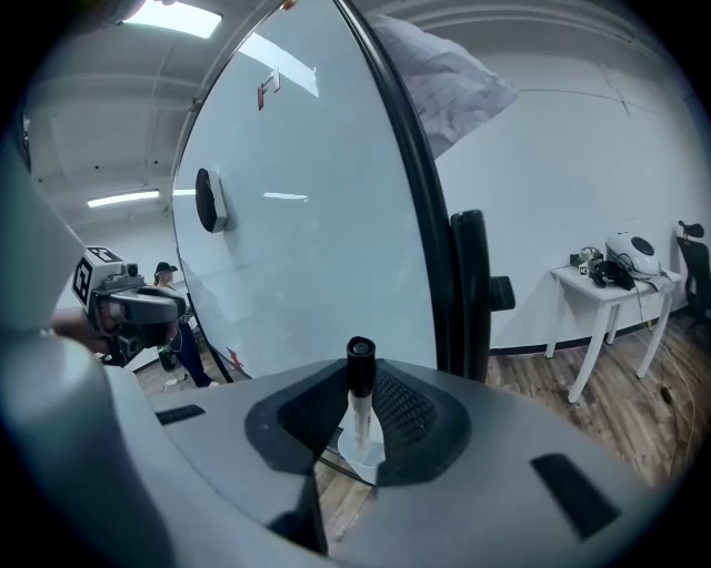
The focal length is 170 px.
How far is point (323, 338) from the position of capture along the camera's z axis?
0.647 ft

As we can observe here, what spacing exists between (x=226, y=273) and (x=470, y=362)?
41.6 cm

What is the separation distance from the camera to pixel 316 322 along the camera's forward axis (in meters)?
0.195

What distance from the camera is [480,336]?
0.313 feet

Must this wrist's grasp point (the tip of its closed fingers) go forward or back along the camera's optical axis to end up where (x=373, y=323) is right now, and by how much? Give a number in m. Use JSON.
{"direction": "forward", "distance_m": 0.049}

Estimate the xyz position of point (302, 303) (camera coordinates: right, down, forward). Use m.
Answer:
(-0.069, 0.028, 0.197)

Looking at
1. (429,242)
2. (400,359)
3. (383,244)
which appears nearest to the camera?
(429,242)

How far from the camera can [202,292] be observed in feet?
1.578

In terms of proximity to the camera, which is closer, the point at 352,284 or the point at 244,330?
the point at 352,284

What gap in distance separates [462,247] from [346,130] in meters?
0.134

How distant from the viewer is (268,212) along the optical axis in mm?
185

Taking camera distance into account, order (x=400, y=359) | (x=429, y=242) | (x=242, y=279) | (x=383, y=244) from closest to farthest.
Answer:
(x=429, y=242) → (x=383, y=244) → (x=400, y=359) → (x=242, y=279)

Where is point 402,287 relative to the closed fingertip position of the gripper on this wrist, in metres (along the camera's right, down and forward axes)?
(0.042, -0.047, 0.026)

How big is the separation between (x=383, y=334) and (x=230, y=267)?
1.010 feet

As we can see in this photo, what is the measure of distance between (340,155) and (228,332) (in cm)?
54.3

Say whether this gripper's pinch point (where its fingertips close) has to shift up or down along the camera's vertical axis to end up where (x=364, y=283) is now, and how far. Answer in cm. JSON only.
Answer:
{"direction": "up", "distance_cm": 5.0}

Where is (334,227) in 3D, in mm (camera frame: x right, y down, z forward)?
(-22, -48, 147)

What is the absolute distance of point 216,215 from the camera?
21.5 centimetres

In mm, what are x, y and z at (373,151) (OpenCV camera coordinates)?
(12, -101, 112)

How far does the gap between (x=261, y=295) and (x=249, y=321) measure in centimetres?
10.4

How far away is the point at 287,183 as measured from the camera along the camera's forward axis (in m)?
0.159

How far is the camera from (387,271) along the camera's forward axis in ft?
0.444

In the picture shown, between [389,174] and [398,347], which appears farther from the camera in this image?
[398,347]

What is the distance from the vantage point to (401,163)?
0.346 ft

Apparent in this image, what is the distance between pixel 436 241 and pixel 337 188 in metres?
0.094

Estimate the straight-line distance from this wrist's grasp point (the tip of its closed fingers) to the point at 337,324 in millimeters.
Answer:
75

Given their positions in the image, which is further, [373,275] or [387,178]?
[373,275]
